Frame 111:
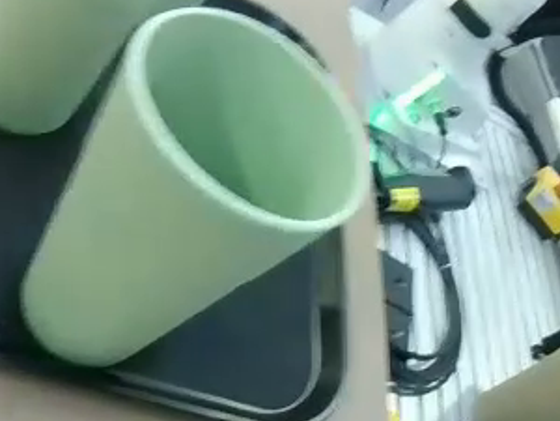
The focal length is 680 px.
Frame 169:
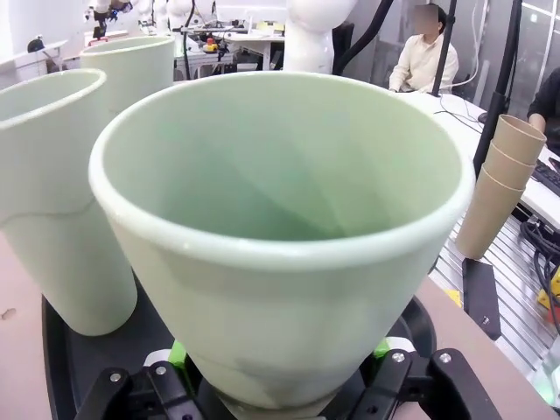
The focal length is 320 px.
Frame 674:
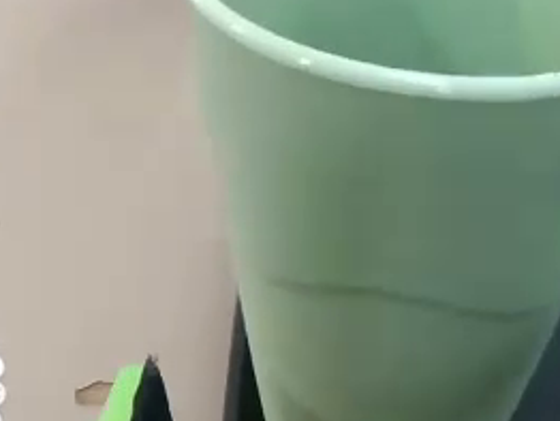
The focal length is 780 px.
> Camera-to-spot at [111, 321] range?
around 27.2cm
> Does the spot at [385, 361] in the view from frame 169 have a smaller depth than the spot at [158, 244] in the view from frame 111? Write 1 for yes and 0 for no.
1
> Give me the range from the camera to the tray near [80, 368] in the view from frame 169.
around 16.4cm
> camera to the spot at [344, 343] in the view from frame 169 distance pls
around 6.7cm
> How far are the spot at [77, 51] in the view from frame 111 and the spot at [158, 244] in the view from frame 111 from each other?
around 13.9cm
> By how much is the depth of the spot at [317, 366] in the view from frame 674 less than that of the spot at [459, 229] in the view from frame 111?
68.8cm
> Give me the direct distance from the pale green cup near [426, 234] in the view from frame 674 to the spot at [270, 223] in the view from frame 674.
around 2.7cm
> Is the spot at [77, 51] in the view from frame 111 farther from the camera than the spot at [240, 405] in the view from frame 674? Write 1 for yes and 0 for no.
1
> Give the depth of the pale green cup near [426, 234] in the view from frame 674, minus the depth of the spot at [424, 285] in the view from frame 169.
-13.8cm
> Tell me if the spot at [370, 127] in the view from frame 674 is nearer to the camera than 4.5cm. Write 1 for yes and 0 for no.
0
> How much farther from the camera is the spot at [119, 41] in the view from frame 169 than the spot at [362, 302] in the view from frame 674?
11.7cm
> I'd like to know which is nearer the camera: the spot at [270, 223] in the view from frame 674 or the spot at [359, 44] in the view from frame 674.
the spot at [270, 223] in the view from frame 674
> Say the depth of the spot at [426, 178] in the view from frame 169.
around 8.0cm
